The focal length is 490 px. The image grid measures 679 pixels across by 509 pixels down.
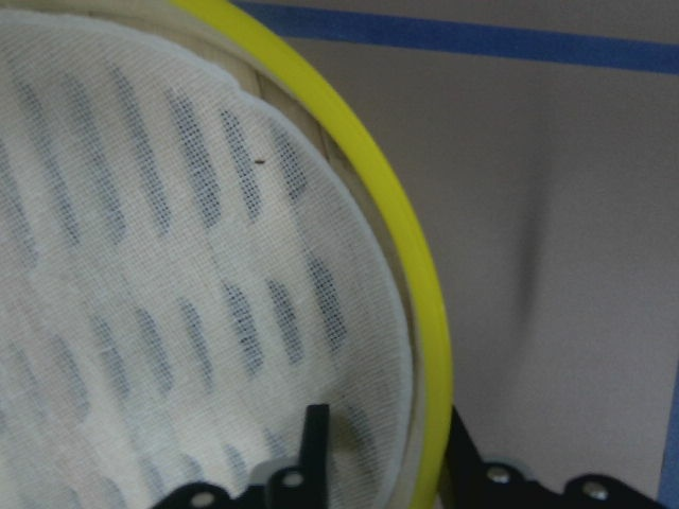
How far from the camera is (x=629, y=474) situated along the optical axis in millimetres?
187

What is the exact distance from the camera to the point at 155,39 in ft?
0.44

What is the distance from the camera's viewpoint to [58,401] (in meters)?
0.15

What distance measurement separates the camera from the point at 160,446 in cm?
15.5

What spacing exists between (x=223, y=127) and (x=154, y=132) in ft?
0.07

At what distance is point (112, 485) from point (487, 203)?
15.6 centimetres

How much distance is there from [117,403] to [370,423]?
0.08m

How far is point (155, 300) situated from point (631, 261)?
0.536 feet

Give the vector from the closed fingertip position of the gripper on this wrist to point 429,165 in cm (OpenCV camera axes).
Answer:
(1.8, -9.0, 1.1)

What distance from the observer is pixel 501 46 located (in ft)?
0.54

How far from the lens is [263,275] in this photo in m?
0.15

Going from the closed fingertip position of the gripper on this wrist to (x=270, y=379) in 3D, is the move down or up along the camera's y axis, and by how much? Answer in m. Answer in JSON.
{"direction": "up", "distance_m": 0.020}

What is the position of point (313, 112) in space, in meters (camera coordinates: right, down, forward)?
(-0.008, -0.034, 0.121)

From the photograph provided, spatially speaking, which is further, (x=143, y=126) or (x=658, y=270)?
(x=658, y=270)

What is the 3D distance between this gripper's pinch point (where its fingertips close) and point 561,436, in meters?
0.07

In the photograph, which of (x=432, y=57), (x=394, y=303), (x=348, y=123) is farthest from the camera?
(x=432, y=57)

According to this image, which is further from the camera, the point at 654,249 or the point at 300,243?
the point at 654,249

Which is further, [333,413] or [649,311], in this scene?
[649,311]

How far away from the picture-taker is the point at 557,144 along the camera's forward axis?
17.0 cm

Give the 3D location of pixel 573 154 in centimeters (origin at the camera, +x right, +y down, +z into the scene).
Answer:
(7.9, -3.4, 17.0)

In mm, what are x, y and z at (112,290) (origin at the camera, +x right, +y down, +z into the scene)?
(-71, 12, 149)

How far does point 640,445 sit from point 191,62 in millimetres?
206

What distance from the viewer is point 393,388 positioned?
0.14 meters

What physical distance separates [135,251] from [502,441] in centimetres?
14.6

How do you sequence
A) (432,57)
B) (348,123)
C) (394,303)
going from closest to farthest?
(348,123) < (394,303) < (432,57)

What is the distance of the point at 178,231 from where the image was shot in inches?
5.77

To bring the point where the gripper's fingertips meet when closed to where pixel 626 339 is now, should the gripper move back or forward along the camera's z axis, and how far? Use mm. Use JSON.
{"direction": "forward", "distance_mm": 20}
